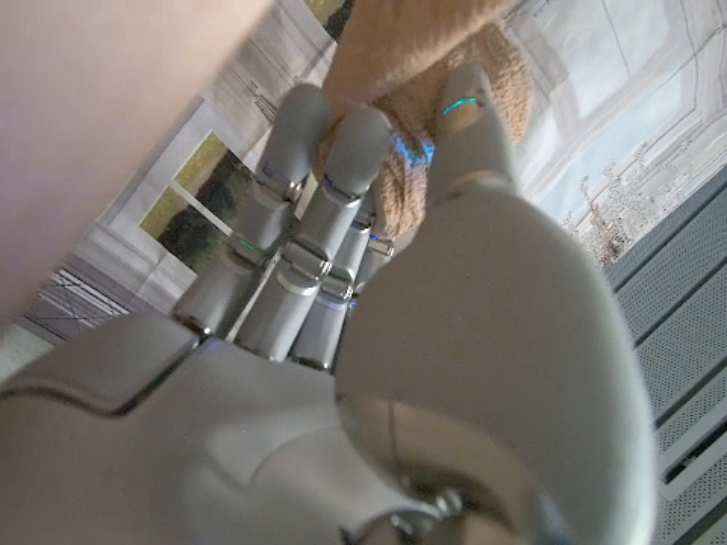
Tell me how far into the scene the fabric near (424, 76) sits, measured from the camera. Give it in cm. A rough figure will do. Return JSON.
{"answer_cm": 11}
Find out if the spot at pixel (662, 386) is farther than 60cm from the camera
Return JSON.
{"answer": true}
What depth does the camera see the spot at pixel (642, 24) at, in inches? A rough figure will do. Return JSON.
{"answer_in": 20}
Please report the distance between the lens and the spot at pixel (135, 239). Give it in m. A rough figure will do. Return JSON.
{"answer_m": 0.46}
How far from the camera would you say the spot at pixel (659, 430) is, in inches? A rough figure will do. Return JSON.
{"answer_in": 43}
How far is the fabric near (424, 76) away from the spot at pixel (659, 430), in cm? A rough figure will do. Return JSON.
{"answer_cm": 140}
